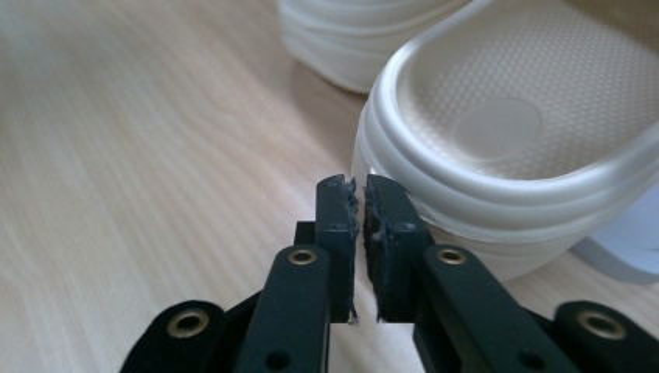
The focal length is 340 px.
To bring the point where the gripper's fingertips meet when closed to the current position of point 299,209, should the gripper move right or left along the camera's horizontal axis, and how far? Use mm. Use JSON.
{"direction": "left", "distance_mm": 22}

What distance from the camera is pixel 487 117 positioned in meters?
0.107

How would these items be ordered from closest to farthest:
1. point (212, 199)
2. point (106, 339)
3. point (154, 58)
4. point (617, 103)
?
point (617, 103) → point (106, 339) → point (212, 199) → point (154, 58)

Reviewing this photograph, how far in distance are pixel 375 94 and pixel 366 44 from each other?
62 millimetres

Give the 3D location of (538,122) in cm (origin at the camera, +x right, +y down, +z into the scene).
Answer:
(6.3, -1.9, 10.1)

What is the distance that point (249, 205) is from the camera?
158mm

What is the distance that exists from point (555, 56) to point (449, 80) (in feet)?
0.125

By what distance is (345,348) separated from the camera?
0.126 metres

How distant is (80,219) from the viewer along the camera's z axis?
0.517 ft

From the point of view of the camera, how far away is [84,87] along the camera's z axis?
7.97 inches

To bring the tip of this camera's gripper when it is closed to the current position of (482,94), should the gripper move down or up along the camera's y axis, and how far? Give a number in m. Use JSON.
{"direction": "up", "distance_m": 0.037}

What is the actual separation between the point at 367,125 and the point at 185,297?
0.103 meters

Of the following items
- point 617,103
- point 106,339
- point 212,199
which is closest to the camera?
point 617,103

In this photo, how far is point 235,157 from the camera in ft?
0.565

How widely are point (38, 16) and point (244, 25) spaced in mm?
153

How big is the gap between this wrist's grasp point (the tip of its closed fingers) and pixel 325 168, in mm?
58

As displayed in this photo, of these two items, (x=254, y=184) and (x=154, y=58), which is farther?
(x=154, y=58)

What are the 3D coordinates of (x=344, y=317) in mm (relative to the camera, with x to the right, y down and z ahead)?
(4, 30, 77)

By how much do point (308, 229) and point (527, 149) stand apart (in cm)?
6.7

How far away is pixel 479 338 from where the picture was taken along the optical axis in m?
0.050

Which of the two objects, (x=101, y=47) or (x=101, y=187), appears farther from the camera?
(x=101, y=47)

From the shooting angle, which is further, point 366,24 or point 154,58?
point 154,58

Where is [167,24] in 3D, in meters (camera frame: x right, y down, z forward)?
(-0.112, -0.112, 0.232)

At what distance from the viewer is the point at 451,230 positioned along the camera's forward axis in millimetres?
81

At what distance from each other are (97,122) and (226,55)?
8.4cm

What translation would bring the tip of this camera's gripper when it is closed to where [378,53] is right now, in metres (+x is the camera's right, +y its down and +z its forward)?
(0.013, -0.064, 0.033)

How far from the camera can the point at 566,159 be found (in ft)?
0.305
